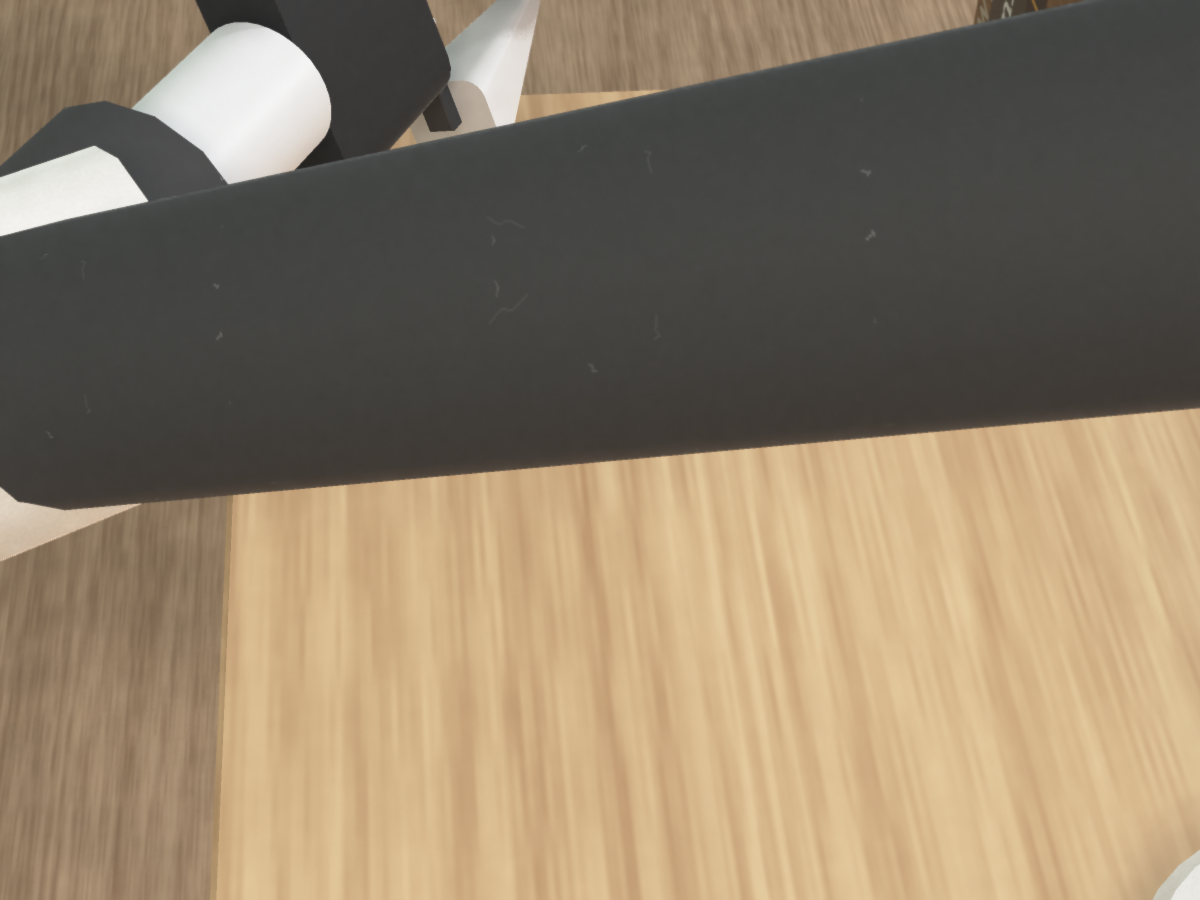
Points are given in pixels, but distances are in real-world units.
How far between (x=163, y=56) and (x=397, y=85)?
1409 millimetres

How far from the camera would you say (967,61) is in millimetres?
306

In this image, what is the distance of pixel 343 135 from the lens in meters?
0.570

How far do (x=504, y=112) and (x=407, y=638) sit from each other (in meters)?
0.164

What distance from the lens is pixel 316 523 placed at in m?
0.634

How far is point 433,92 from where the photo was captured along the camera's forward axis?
23.97 inches

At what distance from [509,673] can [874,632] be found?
4.26 inches

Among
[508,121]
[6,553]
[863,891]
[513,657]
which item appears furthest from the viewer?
[508,121]

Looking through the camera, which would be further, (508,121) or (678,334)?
(508,121)

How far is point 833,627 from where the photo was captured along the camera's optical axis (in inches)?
24.02

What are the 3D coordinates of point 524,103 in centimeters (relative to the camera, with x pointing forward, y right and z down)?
(77.9, -2.8, -13.0)

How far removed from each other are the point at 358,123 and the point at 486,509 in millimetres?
130

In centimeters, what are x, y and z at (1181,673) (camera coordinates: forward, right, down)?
(60.1, 16.9, 6.5)

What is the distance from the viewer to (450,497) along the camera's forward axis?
2.106 ft

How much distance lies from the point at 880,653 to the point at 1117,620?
0.240 ft

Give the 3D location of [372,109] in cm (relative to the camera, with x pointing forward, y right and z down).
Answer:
(58.1, -6.4, -9.6)

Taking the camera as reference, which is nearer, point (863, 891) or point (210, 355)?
point (210, 355)

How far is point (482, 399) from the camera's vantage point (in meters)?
0.358

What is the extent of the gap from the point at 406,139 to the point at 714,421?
444mm

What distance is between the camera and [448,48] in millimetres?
647

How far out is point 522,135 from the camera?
0.360 metres

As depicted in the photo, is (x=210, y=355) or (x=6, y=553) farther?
(x=6, y=553)

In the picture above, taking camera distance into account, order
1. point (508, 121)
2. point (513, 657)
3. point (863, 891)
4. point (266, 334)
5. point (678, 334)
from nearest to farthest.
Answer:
point (678, 334)
point (266, 334)
point (863, 891)
point (513, 657)
point (508, 121)
